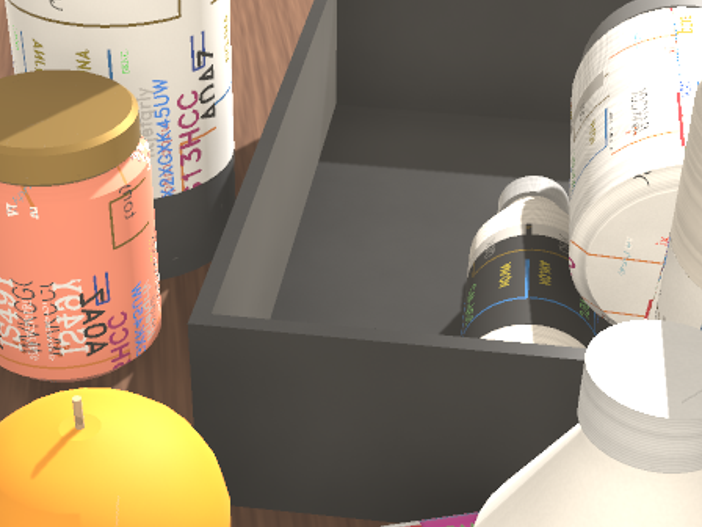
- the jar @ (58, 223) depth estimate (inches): 18
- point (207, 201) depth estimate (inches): 22
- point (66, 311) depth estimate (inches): 19
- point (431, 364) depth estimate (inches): 16
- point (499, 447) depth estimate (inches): 17
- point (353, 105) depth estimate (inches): 27
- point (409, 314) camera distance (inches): 21
